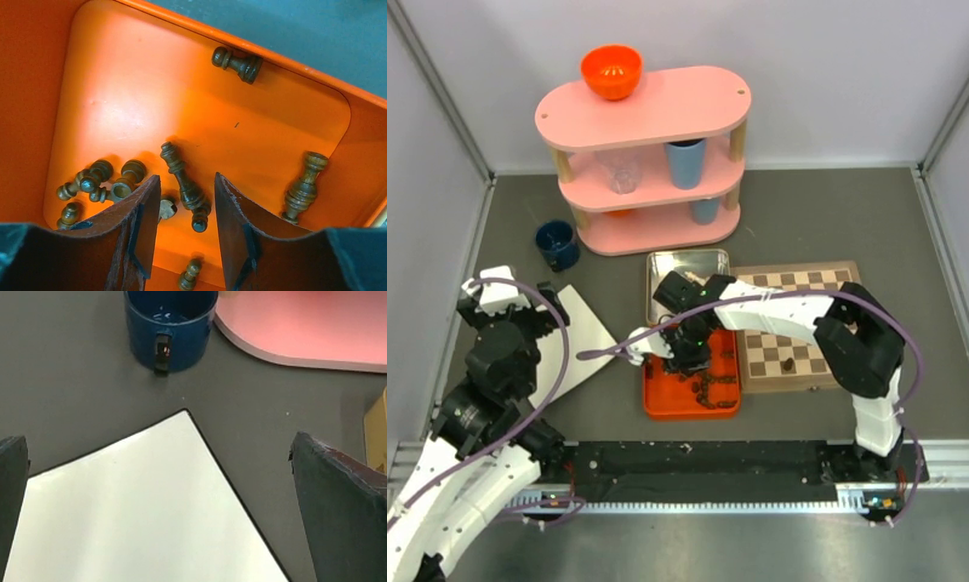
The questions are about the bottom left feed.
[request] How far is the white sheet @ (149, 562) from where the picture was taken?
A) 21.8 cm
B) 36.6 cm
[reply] B)
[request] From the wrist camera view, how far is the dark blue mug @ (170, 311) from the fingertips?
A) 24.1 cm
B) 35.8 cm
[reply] B)
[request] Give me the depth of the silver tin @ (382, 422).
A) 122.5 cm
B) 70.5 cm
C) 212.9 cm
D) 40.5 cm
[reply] D)
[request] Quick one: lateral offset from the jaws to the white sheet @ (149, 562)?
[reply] 0.6 cm left
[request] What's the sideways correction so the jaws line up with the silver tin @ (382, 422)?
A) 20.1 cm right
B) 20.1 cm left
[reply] A)
